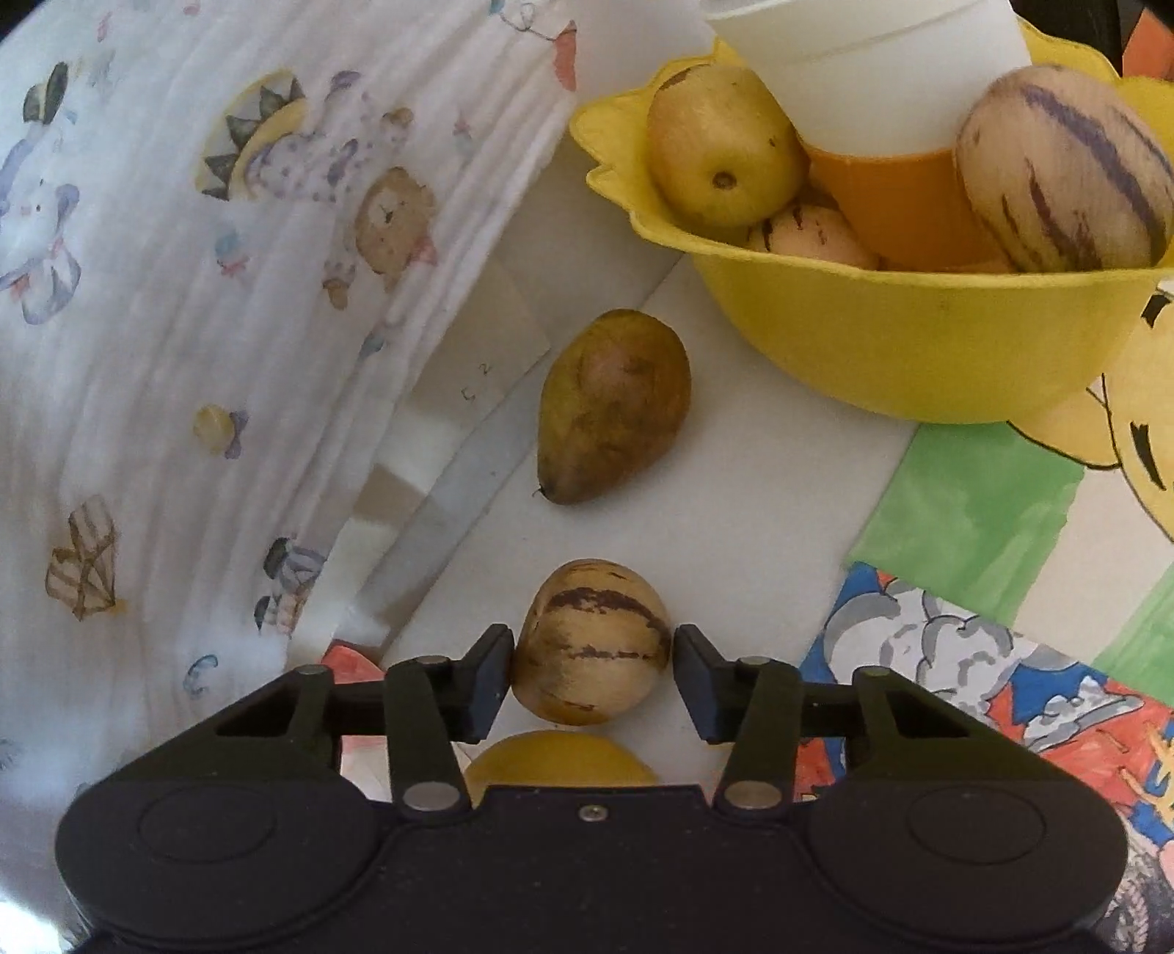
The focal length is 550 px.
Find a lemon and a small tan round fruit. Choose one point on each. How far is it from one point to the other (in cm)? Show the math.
Lemon: at (548, 756), depth: about 12.3 cm
Small tan round fruit: at (596, 637), depth: about 12.6 cm
Difference across the image: about 3.2 cm
Depth difference = 12.6 - 12.3 = 0.3 cm
Distance = sqrt(difference across the image^2 + depth difference^2) = sqrt(3.2^2 + 0.3^2) = 3.2 cm
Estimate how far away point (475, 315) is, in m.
0.189
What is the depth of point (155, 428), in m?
0.113
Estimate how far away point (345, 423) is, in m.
0.147
